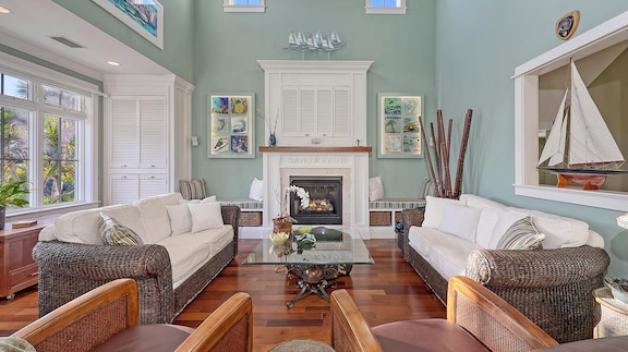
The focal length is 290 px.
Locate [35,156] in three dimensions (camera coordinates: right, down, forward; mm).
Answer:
(-3335, -237, 3603)

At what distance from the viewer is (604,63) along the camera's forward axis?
8.62 feet

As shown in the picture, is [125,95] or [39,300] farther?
[125,95]

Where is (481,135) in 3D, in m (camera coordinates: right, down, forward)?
(2.08, -0.50, 3.56)

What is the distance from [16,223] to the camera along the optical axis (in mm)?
2855

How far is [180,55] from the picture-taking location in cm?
461

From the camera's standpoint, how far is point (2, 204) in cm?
268

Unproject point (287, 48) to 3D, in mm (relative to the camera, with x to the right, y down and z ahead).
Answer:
(-453, -2198, 5021)

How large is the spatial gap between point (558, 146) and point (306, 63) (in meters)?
3.58

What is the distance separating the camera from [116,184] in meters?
4.56

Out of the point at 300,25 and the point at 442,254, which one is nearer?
the point at 442,254

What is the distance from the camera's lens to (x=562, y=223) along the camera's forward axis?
6.21 feet

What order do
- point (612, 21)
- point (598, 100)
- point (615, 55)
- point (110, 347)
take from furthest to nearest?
point (598, 100)
point (615, 55)
point (612, 21)
point (110, 347)

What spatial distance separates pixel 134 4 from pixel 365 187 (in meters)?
3.89

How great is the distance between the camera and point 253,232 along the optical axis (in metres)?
4.74

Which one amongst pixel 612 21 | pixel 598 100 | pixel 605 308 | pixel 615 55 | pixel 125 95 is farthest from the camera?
pixel 125 95

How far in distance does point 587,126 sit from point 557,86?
4.17 ft

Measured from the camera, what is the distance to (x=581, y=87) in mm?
2250

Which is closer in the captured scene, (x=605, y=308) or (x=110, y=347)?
(x=110, y=347)

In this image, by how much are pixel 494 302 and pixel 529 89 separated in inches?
96.5

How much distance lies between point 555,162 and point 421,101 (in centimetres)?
274

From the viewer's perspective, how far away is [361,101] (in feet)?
15.9

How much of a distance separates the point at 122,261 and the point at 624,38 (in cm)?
357
